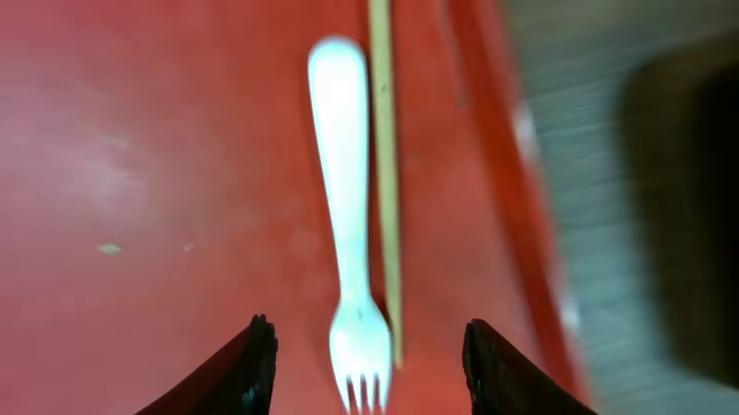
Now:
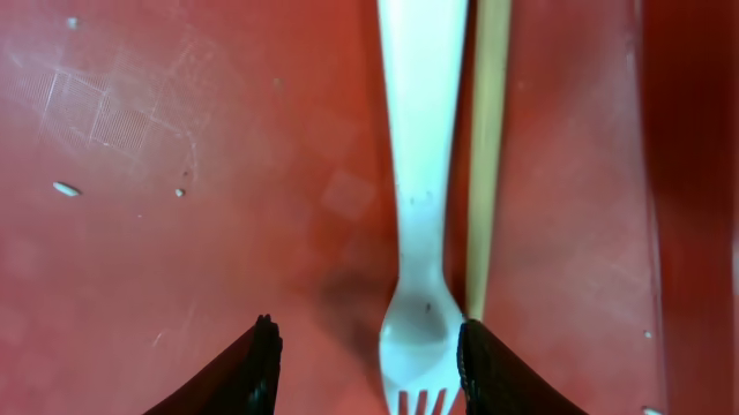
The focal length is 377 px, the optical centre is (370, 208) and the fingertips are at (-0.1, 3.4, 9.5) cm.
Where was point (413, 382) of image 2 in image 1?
[355, 369]
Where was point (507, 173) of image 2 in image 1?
[405, 229]
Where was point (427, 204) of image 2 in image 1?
[355, 247]
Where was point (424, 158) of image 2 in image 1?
[348, 218]
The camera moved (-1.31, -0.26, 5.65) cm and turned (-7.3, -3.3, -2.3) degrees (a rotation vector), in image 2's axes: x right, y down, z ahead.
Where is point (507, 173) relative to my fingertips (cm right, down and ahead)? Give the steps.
In image 1: (405, 229)
Lens distortion: small
Corrected for the turn = (405, 229) rotated by (7.3, 3.3, 2.3) degrees = (427, 183)
Shift in x = 427 - 507 = -80 px
Pixels from centre = 427 - 370 = 57 px
Depth = (focal length * move right - pixels from centre * move ahead) / shift = (377 * (-1.31) - 57 * 5.65) / (-80) = (-493.87 - 322.05) / (-80) = -815.92 / (-80) = 10.2 cm
Right of the camera = (x - centre x) * depth / focal length = (507 - 370) * 10.2 / 377 = 3.7 cm
Down from the camera = (y - centre y) * depth / focal length = (173 - 208) * 10.2 / 377 = -0.9 cm
Offset = (right, down, depth) - fingertips = (3.7, -0.9, 10.2) - (-0.1, 3.4, 9.5) = (3.8, -4.3, 0.7) cm
Between the fingers? no
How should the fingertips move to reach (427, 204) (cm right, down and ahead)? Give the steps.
In image 1: (355, 247)
Lens distortion: small
Corrected for the turn = (355, 247) rotated by (7.3, 3.3, 2.3) degrees = (376, 199)
Shift in x = 376 - 427 = -51 px
Pixels from centre = 376 - 370 = 6 px
Depth = (focal length * move right - pixels from centre * move ahead) / shift = (377 * (-1.31) - 6 * 5.65) / (-51) = (-493.87 - 33.9) / (-51) = -527.77 / (-51) = 10.3 cm
Right of the camera = (x - centre x) * depth / focal length = (427 - 370) * 10.3 / 377 = 1.6 cm
Down from the camera = (y - centre y) * depth / focal length = (204 - 208) * 10.3 / 377 = -0.1 cm
Offset = (right, down, depth) - fingertips = (1.6, -0.1, 10.3) - (-0.1, 3.4, 9.5) = (1.7, -3.5, 0.8) cm
Between the fingers? no
